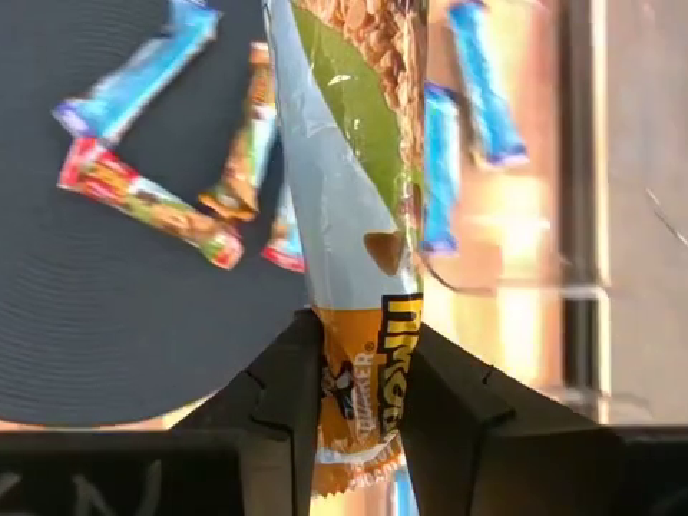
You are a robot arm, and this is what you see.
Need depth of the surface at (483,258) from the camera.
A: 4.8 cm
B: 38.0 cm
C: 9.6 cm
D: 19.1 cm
B: 38.0 cm

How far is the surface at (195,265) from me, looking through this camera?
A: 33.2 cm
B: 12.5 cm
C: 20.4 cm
A: 33.2 cm

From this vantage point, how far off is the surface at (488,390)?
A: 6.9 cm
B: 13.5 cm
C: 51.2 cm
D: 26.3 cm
A: 6.9 cm

